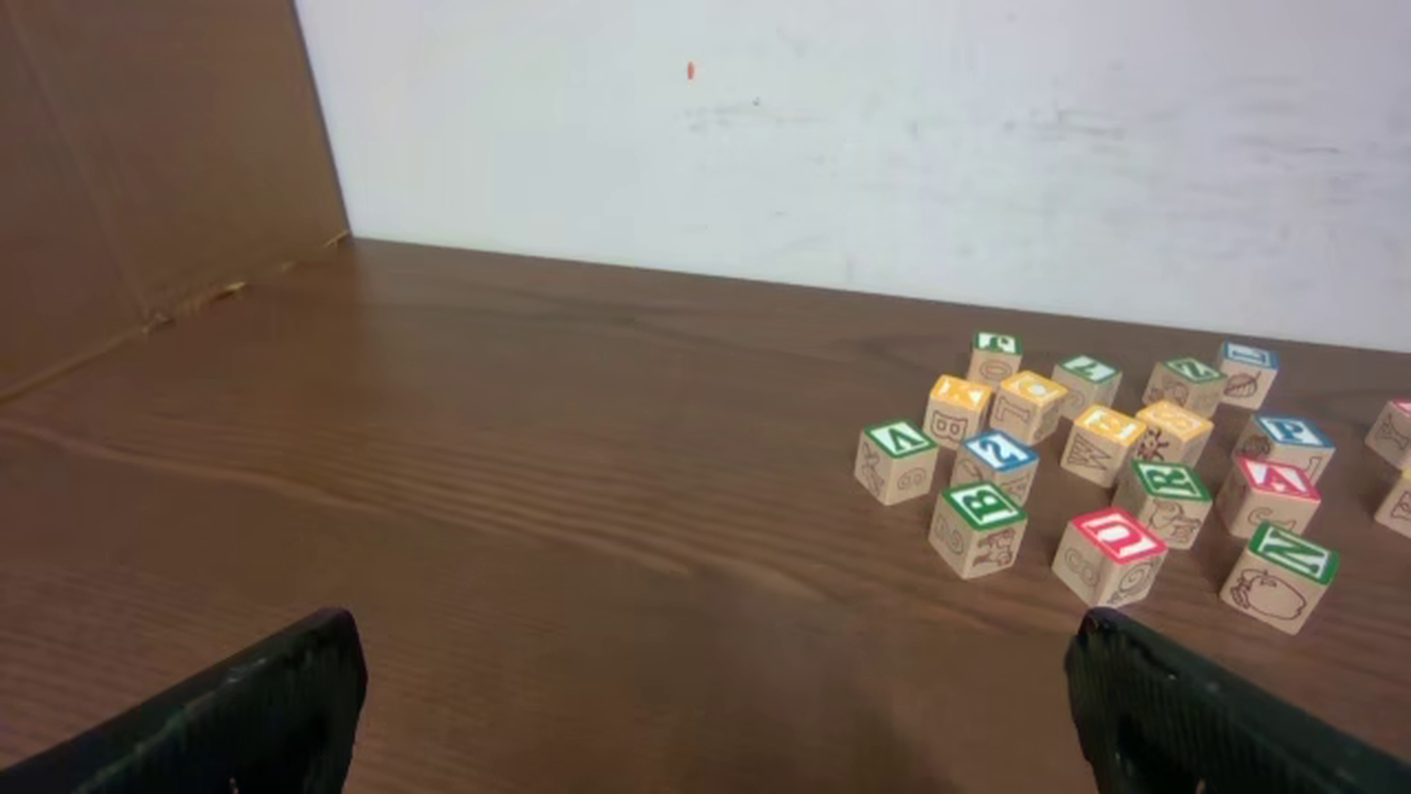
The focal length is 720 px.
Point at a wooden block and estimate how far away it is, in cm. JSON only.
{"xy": [894, 464], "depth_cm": 35.8}
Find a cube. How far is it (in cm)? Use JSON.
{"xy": [977, 521], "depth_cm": 31.8}
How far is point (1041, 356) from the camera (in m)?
0.52
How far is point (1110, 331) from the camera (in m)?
0.55
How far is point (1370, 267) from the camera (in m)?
0.51
